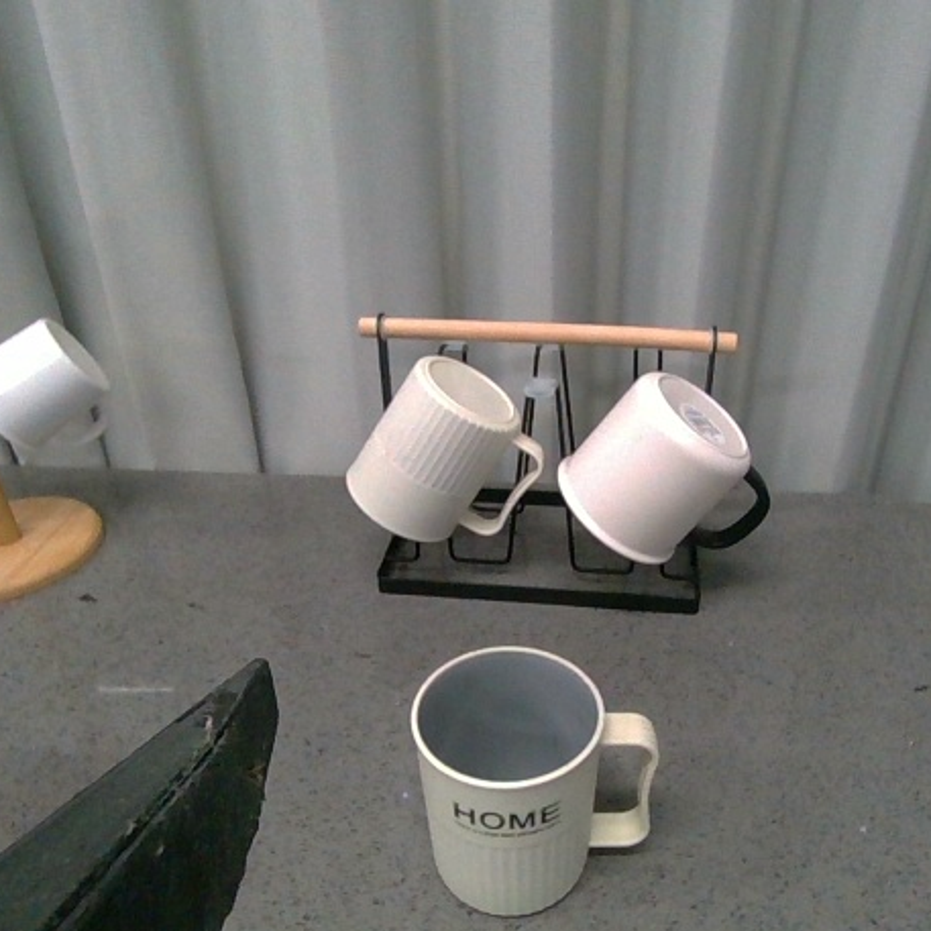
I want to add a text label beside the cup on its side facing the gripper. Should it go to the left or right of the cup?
right
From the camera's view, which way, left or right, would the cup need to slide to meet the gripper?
right
